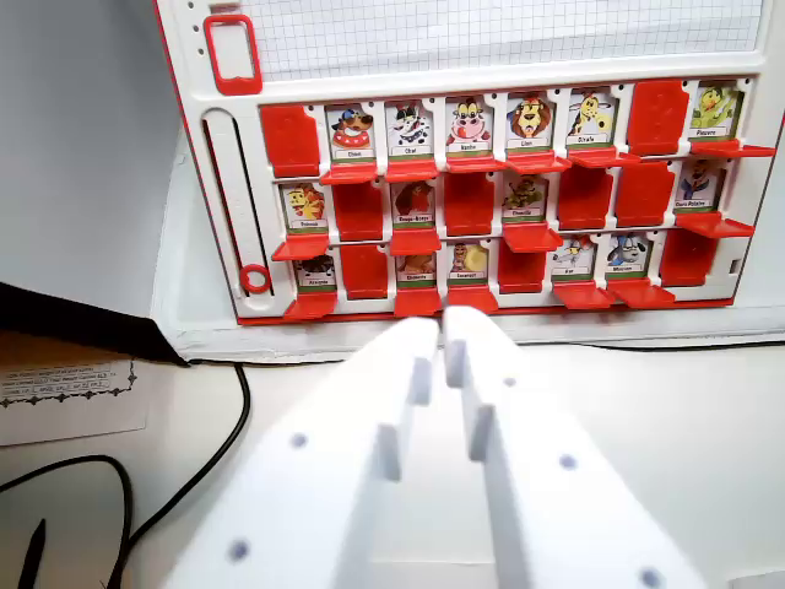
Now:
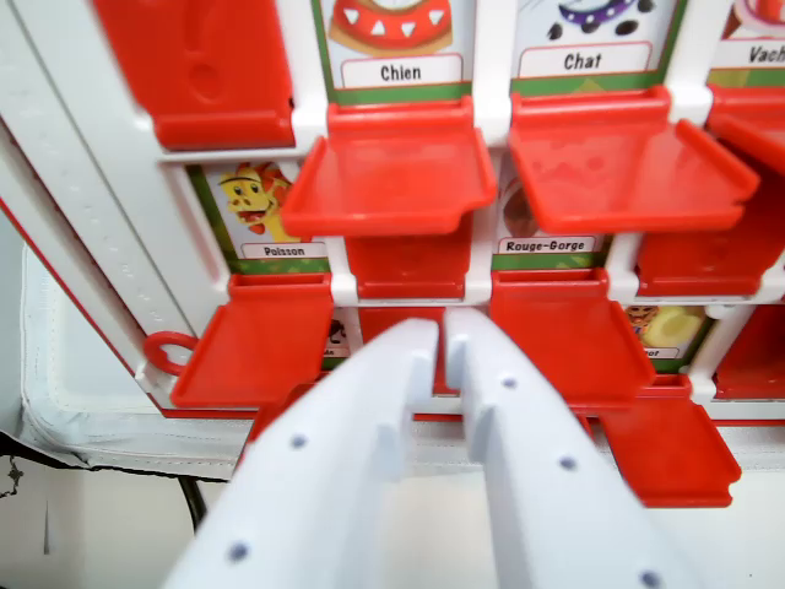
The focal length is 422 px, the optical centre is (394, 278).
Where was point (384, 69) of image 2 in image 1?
[349, 153]
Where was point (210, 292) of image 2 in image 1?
[278, 238]
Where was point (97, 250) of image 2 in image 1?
[235, 220]
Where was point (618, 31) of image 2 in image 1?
[419, 142]
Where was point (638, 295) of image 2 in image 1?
[447, 234]
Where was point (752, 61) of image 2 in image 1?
[462, 149]
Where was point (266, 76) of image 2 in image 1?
[312, 153]
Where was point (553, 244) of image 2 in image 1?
[417, 218]
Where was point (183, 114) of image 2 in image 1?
[283, 165]
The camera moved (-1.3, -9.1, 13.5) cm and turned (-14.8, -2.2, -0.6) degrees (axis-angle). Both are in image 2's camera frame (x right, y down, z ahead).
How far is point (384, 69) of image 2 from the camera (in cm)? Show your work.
Same point in image 1: (349, 153)
Lens distortion: small
Without the rotation = (349, 153) rotated by (14.8, 2.2, 0.6) degrees = (363, 22)
Parallax in y = 22 - 69 = -47 px
Pixels from centre = 22 - 278 = -256 px
Depth = (focal length * move down - pixels from centre * move ahead) / parallax = (422 * (-9.1) - (-256) * 13.5) / (-47) = (-3840.2 - (-3456)) / (-47) = -384.2 / (-47) = 8.2 cm
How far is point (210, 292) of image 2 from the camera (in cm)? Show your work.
Same point in image 1: (278, 238)
Lens distortion: small
Without the rotation = (278, 238) rotated by (14.8, 2.2, 0.6) degrees = (290, 122)
Parallax in y = 122 - 292 = -170 px
Pixels from centre = 122 - 278 = -156 px
Depth = (focal length * move down - pixels from centre * move ahead) / parallax = (422 * (-9.1) - (-156) * 13.5) / (-170) = (-3840.2 - (-2106)) / (-170) = -1734.2 / (-170) = 10.2 cm
